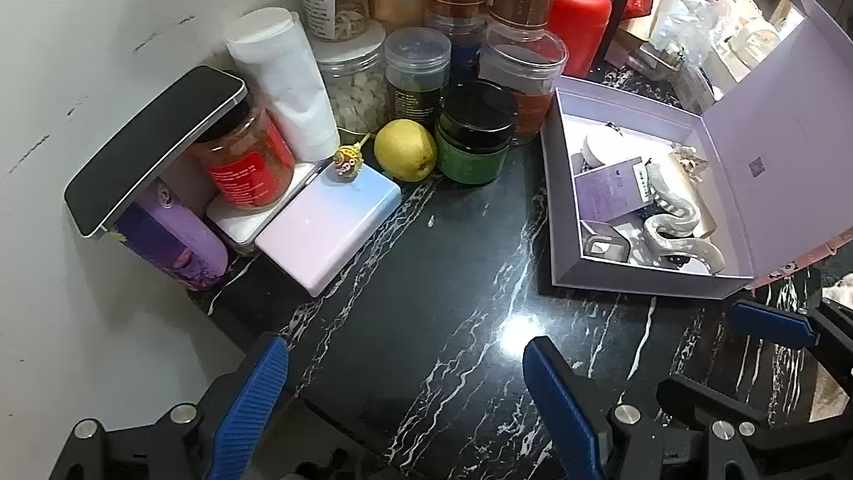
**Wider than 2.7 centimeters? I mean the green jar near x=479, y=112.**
yes

